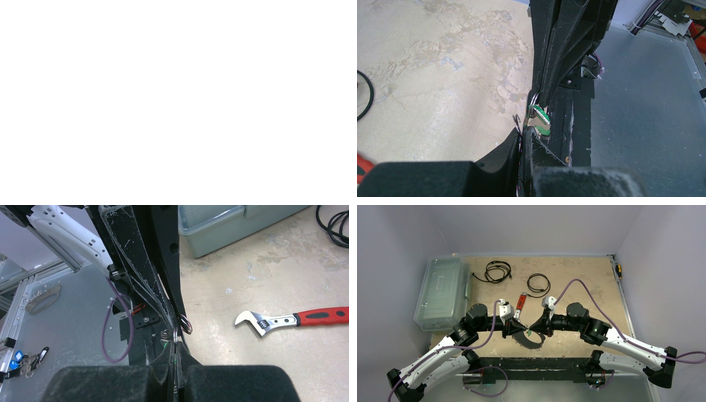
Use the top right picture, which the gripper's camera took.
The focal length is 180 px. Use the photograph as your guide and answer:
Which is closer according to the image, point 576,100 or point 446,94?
point 446,94

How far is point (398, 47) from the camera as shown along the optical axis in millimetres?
442

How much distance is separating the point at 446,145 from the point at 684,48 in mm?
925

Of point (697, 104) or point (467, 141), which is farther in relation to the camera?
point (697, 104)

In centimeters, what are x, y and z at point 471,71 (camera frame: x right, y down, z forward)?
(-16.0, -7.4, 45.3)

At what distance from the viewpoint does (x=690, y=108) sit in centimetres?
54.7

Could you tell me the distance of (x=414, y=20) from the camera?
1.640ft

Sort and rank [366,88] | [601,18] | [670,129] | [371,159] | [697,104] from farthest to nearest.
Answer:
1. [697,104]
2. [670,129]
3. [366,88]
4. [371,159]
5. [601,18]

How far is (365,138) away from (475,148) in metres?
0.20

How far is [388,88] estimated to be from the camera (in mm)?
385

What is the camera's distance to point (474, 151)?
358 mm

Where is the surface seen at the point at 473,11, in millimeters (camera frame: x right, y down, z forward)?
(-197, -286, 570)

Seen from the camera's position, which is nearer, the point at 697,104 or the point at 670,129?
the point at 670,129

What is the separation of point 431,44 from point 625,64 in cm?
59.5

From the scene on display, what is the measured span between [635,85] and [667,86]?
130 mm

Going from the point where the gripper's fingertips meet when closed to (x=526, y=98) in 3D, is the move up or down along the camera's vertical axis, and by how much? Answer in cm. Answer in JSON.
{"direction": "up", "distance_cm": 2.8}

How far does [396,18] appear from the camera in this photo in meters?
0.49

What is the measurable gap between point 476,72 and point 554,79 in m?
0.37

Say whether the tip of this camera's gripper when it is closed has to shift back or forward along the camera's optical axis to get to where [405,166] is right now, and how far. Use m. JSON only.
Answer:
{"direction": "back", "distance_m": 0.115}

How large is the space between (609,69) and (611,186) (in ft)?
1.90

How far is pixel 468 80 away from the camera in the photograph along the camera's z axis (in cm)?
43.8

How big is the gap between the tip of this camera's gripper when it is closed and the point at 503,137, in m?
0.25

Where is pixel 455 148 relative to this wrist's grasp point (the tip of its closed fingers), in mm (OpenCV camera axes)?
(-150, 74, 204)

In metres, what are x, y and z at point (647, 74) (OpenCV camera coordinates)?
(0.378, -0.087, 0.587)

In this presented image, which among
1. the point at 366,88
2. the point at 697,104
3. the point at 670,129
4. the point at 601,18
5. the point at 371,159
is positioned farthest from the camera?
the point at 697,104

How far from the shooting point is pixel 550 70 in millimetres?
123

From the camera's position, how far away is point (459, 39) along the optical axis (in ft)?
1.63
